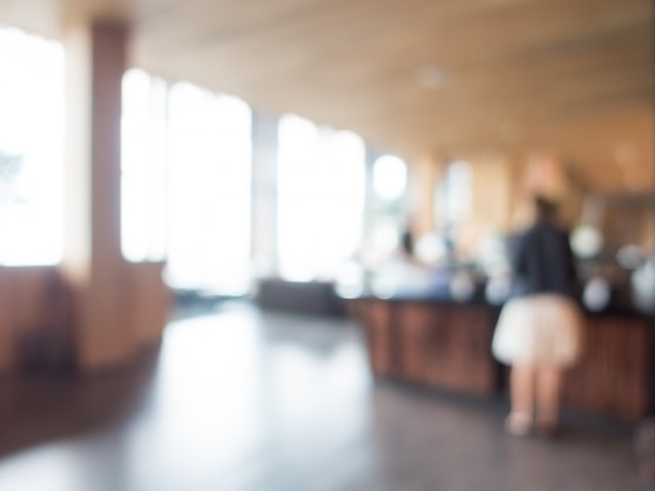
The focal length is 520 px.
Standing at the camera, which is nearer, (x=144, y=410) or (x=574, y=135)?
(x=144, y=410)

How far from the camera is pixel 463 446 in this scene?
337 cm

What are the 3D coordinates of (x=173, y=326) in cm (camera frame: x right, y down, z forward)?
(-231, 122, 772)

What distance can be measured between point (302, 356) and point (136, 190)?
182 inches

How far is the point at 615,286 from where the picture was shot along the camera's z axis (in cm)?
447

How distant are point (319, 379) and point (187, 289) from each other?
6.00 meters

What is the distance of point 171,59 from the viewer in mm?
6088

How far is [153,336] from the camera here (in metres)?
6.38

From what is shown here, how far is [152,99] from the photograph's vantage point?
8922 millimetres

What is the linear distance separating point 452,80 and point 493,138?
15.0ft

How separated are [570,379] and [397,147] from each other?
8.92 meters

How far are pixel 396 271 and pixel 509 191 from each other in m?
9.39

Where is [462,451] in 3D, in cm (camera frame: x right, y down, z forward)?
(85, 130, 329)

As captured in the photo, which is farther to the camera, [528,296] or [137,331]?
[137,331]

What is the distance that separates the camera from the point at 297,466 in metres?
3.00

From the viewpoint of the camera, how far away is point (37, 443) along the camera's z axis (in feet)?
10.7

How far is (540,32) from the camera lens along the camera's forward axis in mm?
5318

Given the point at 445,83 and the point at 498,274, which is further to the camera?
the point at 445,83

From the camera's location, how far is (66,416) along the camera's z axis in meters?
3.82

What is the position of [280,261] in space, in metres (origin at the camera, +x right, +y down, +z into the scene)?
(-1.08, 0.38, 12.02)

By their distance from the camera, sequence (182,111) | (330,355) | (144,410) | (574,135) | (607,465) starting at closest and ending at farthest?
(607,465)
(144,410)
(330,355)
(182,111)
(574,135)

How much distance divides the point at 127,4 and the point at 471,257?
9040 mm

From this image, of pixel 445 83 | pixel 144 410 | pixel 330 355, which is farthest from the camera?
pixel 445 83
